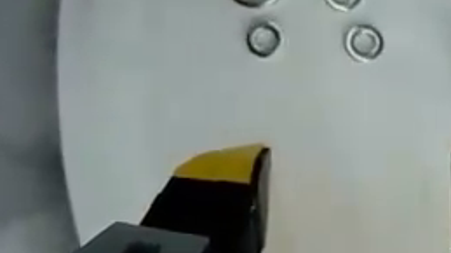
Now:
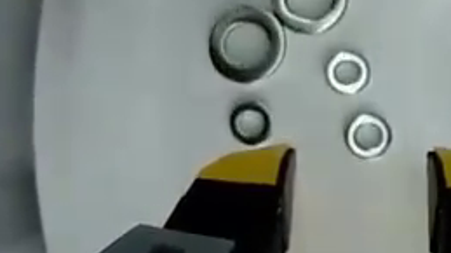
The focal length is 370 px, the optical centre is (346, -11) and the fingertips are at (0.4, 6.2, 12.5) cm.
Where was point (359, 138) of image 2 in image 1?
[355, 44]
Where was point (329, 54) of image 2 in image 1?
out of view
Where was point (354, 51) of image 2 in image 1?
out of view
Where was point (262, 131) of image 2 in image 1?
[274, 45]
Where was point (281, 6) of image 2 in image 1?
out of view
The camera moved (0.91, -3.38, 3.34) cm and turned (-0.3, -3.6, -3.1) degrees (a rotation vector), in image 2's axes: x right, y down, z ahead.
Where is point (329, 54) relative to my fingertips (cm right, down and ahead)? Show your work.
Same point in image 1: out of view, so can't triangulate
Estimated depth ≈ 15.8 cm
Right of the camera = (x − centre x) × depth ÷ focal length = (329 − 346) × 15.8 ÷ 370 = -0.7 cm
Down from the camera = (y − centre y) × depth ÷ focal length = (54 − (-11)) × 15.8 ÷ 370 = 2.8 cm
Offset = (right, down, depth) − fingertips = (-0.7, 2.8, 15.8) − (0.4, 6.2, 12.5) = (-1.1, -3.4, 3.3) cm
Between the fingers? no
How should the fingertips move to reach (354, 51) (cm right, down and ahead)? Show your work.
Same point in image 1: out of view, so can't triangulate
Estimated depth ≈ 15.9 cm
Right of the camera = (x − centre x) × depth ÷ focal length = (354 − 346) × 15.9 ÷ 370 = 0.3 cm
Down from the camera = (y − centre y) × depth ÷ focal length = (51 − (-11)) × 15.9 ÷ 370 = 2.7 cm
Offset = (right, down, depth) − fingertips = (0.3, 2.7, 15.9) − (0.4, 6.2, 12.5) = (-0.1, -3.5, 3.4) cm
Between the fingers? no
